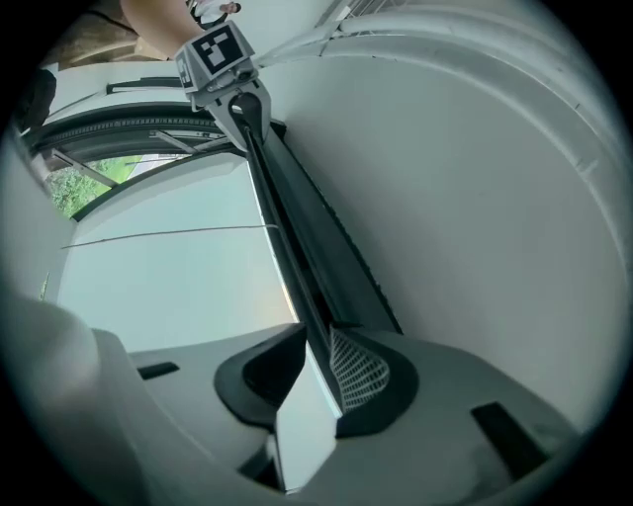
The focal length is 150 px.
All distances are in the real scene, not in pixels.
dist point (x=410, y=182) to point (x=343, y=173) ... 0.135 m
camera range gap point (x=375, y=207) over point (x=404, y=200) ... 0.039 m
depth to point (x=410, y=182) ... 0.177 m
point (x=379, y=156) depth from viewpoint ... 0.208 m
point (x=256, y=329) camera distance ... 0.208 m
